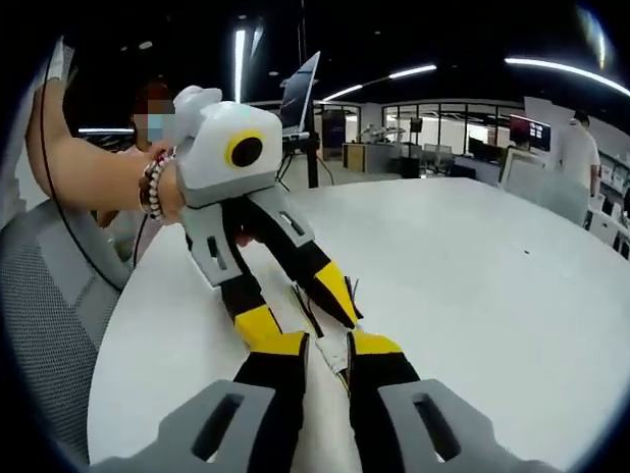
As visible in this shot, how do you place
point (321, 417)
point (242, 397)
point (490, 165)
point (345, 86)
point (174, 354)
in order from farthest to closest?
1. point (345, 86)
2. point (490, 165)
3. point (174, 354)
4. point (321, 417)
5. point (242, 397)

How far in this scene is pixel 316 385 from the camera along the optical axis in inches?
4.67

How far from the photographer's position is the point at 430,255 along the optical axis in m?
0.253

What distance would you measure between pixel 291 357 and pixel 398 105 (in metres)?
6.935

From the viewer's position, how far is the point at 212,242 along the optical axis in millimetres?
136

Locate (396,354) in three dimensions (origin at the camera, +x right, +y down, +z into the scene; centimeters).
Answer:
(3.6, 5.3, 8.1)

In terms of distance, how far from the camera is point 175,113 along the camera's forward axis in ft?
0.343

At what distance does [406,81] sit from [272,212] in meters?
6.048

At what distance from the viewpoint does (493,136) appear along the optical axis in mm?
3369

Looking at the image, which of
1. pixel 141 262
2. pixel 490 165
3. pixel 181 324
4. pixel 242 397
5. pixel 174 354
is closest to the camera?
pixel 242 397

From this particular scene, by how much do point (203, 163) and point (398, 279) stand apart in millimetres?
209

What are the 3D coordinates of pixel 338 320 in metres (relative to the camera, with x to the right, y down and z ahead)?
(0.018, 0.064, 0.155)

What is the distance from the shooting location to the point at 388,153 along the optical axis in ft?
15.447

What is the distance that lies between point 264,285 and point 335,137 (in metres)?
6.037

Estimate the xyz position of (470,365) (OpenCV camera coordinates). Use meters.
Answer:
(0.117, 0.098, 0.109)

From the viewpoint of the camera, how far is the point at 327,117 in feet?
17.451

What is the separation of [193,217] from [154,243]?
29.4cm

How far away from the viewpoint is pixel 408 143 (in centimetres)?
465.6

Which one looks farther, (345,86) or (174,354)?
(345,86)

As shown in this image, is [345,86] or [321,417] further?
[345,86]

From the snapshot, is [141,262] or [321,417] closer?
[321,417]

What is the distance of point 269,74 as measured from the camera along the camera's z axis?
3909 mm

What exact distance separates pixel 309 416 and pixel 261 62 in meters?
4.968
